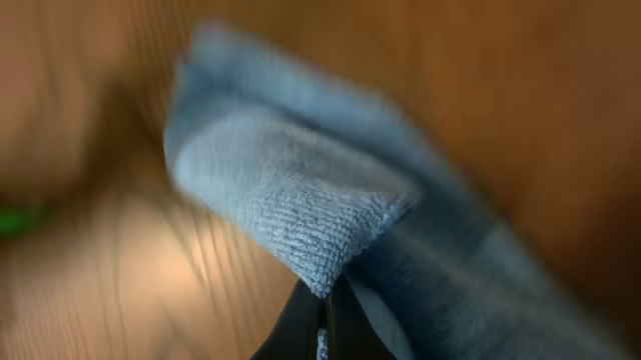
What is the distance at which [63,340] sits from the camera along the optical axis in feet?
0.801

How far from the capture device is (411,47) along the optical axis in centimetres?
20.2

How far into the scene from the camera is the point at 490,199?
0.619 feet

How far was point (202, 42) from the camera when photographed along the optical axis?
9.05 inches

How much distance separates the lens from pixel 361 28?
0.209 m

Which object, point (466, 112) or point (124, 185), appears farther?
point (124, 185)

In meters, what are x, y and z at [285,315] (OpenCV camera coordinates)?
(-0.007, 0.029, 0.068)

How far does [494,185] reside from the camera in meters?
0.189

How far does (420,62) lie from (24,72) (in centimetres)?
31.0

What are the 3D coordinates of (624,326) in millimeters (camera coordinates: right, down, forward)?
(164, 79, 173)

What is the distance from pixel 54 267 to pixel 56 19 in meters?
0.198

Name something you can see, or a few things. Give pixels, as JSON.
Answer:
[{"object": "pinched cloth", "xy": [301, 190]}]

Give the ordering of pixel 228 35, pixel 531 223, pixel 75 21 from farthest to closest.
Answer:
1. pixel 75 21
2. pixel 228 35
3. pixel 531 223

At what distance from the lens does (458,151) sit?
194 millimetres

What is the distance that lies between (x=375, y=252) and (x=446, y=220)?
0.046m

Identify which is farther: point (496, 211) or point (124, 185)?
point (124, 185)

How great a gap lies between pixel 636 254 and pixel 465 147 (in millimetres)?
104

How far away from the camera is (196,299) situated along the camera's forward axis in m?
0.223
